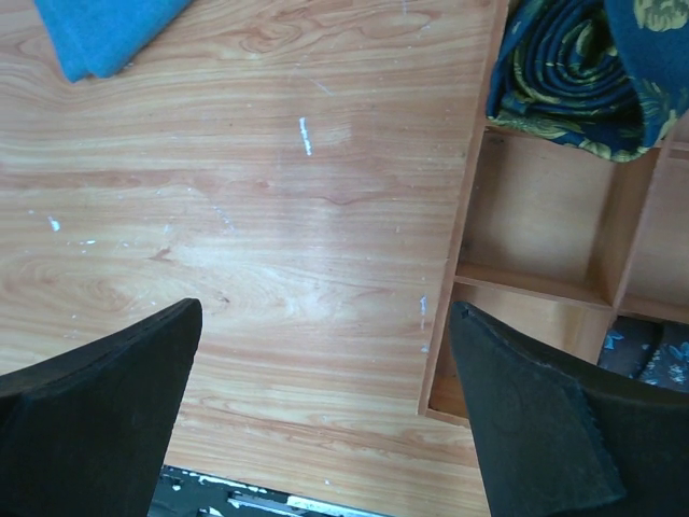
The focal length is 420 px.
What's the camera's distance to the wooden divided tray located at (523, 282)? I'd estimate 24.0 cm.
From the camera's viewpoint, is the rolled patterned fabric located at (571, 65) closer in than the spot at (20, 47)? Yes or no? yes
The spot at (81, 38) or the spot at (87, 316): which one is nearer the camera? The spot at (81, 38) is nearer the lens.
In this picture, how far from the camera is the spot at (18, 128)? Roughly 36.5 cm from the viewpoint.
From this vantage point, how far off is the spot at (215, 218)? The camera is 32.5 cm from the spot at (215, 218).
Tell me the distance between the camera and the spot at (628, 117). I'd estimate 19.4 cm.
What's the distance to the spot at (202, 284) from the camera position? 34.1 cm from the camera.
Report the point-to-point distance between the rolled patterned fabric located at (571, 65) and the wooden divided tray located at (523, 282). Close to 11.5 cm.
